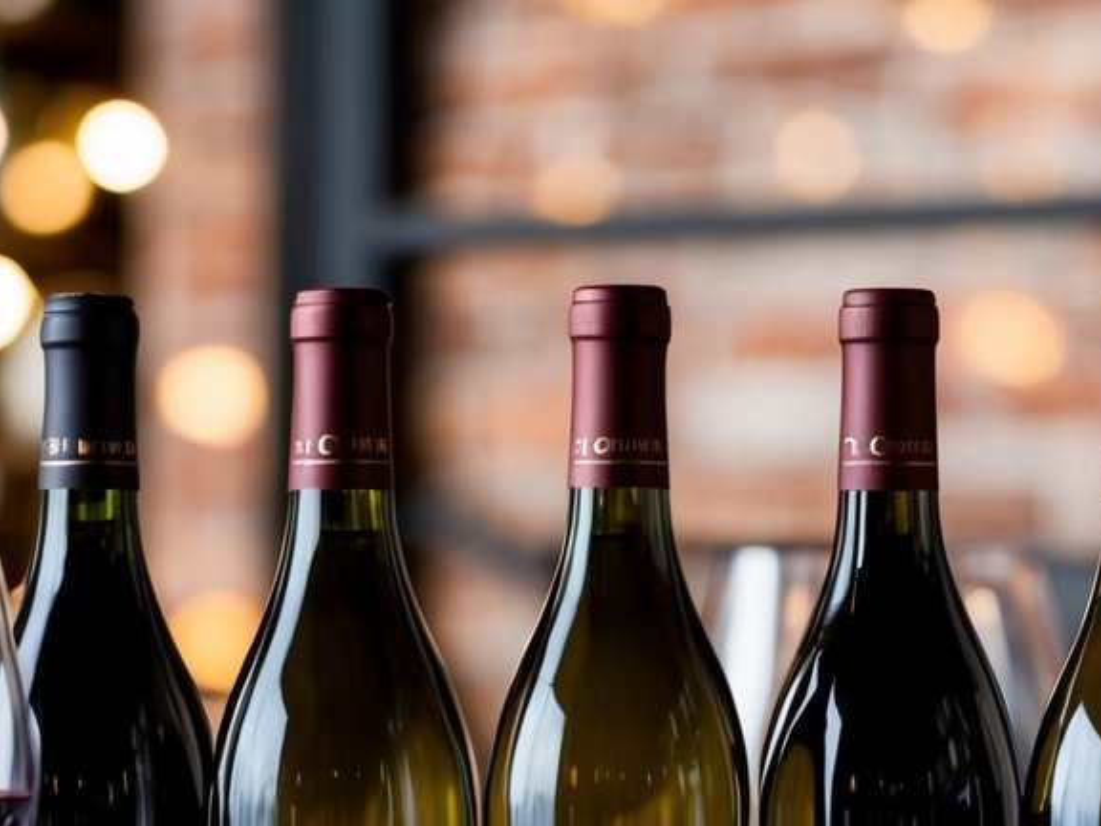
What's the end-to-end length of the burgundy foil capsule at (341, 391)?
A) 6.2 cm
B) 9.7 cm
A
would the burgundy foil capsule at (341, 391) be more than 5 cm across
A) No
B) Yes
A
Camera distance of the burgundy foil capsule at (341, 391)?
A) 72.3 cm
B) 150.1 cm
B
